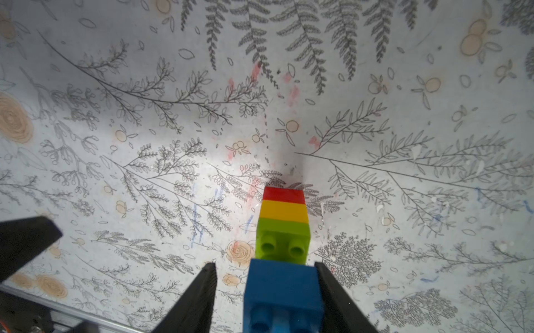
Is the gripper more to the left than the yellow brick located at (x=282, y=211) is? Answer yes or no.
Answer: Yes
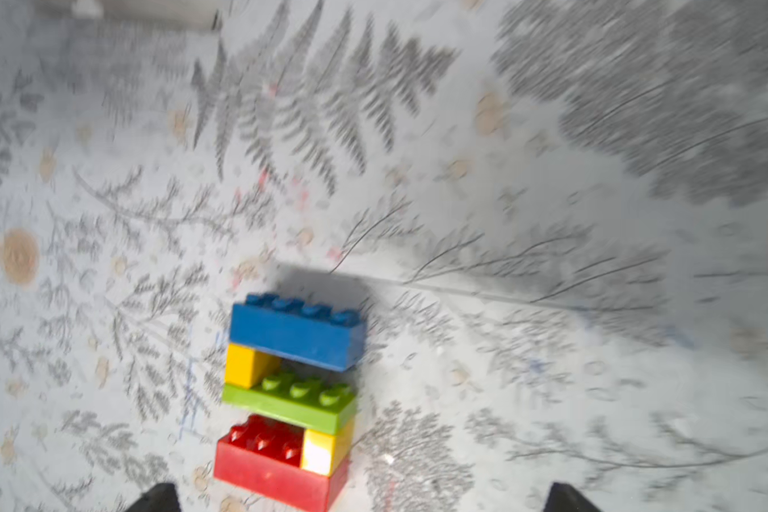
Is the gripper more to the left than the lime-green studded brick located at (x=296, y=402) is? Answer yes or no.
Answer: No
